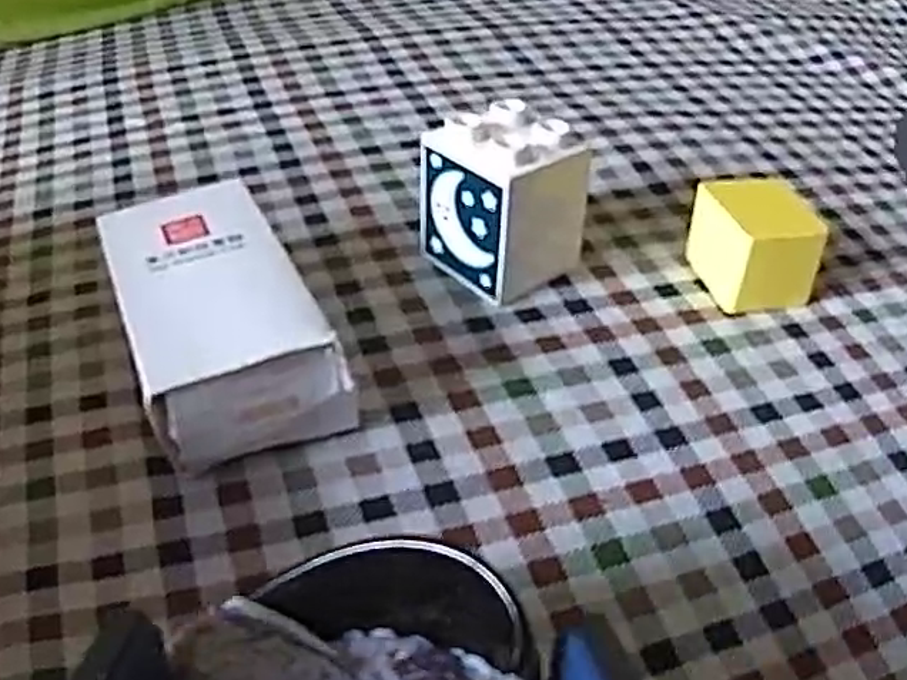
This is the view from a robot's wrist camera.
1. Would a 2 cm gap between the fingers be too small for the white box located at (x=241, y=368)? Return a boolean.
true
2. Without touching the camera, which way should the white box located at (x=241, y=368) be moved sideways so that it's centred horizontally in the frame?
right
